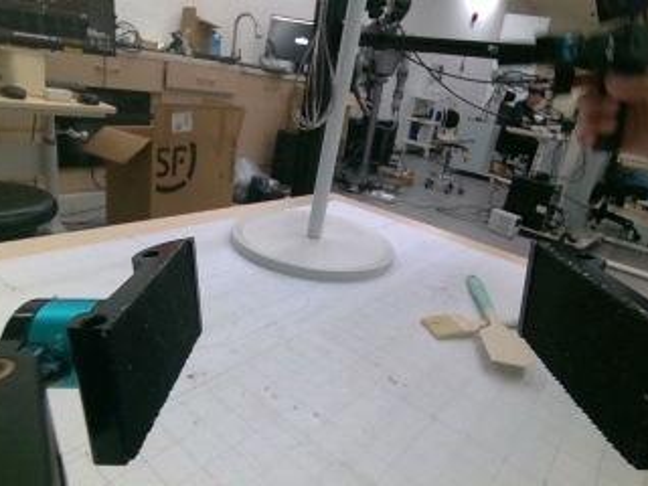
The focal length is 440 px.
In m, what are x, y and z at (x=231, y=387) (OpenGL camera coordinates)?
(-0.062, -0.097, -0.294)

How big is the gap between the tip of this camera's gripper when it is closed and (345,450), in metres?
0.186

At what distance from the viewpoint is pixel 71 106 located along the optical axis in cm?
143.8

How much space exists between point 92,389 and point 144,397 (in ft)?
0.033

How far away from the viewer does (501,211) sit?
3085 mm

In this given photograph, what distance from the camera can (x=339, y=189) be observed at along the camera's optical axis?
143.64 inches

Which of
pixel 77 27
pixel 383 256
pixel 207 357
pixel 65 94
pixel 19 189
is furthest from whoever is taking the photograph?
pixel 77 27

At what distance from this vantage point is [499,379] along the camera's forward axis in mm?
352

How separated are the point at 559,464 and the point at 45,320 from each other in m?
0.309

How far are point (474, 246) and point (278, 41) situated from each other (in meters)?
3.453

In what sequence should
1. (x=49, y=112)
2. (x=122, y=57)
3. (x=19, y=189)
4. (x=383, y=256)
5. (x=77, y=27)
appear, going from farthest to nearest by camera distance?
1. (x=122, y=57)
2. (x=77, y=27)
3. (x=49, y=112)
4. (x=19, y=189)
5. (x=383, y=256)

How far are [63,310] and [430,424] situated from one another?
269mm

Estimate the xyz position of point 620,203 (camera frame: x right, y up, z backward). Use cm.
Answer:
(236.8, 31.6, -351.5)

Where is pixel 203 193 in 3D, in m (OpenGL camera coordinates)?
(-0.554, 0.228, -2.011)

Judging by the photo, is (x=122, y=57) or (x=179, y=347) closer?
(x=179, y=347)

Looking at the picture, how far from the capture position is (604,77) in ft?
1.288

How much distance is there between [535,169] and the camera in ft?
11.696

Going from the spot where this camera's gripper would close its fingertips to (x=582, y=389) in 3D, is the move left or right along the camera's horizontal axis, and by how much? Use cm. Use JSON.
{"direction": "right", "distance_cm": 4.1}

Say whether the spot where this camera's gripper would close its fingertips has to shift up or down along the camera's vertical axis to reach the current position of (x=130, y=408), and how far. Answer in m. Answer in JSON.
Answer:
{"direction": "down", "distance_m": 0.018}

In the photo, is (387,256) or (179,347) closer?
(179,347)

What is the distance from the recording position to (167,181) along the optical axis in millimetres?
1805

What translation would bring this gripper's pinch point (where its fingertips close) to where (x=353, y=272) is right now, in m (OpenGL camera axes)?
(0.024, -0.025, -0.367)

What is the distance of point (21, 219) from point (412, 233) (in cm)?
95.0

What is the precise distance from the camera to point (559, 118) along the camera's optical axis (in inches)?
144.28

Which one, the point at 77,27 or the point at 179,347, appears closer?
the point at 179,347

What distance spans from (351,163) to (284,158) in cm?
66.4

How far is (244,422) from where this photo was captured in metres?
0.267
